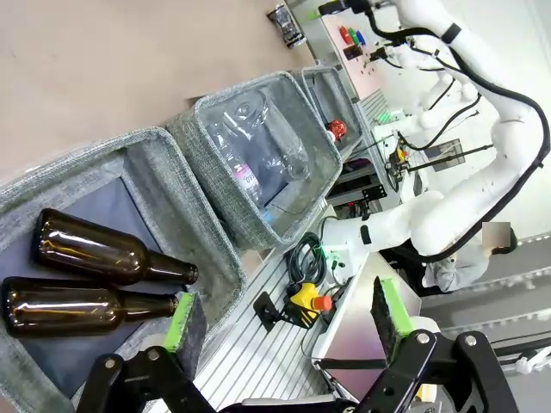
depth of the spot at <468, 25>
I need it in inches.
Around 88.0in
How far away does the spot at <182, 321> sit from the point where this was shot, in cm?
Around 11.0cm
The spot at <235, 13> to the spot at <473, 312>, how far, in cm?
Around 325.2cm
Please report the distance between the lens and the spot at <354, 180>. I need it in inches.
Around 84.3in
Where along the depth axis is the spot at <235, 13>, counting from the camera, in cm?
Around 62.3cm
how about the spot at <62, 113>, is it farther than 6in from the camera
Yes
